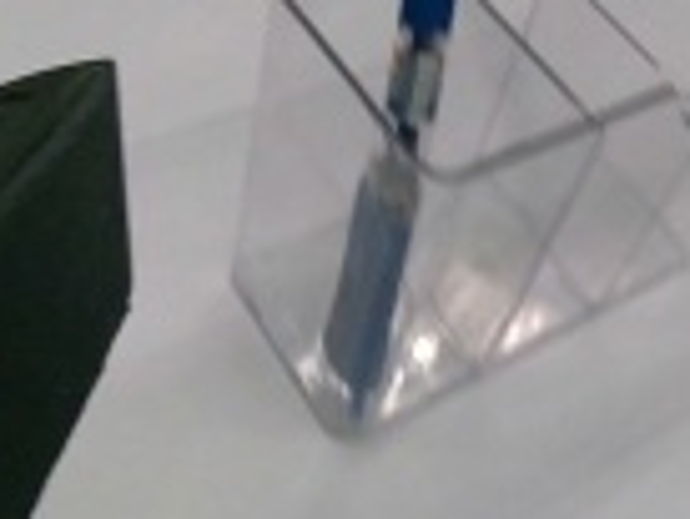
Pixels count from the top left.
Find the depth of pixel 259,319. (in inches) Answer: 11.1 inches.
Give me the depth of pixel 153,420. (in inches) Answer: 10.6 inches.
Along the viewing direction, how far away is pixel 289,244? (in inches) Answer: 9.9 inches.
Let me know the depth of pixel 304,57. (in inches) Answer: 8.4 inches.
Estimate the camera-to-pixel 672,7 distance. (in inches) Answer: 11.2 inches.
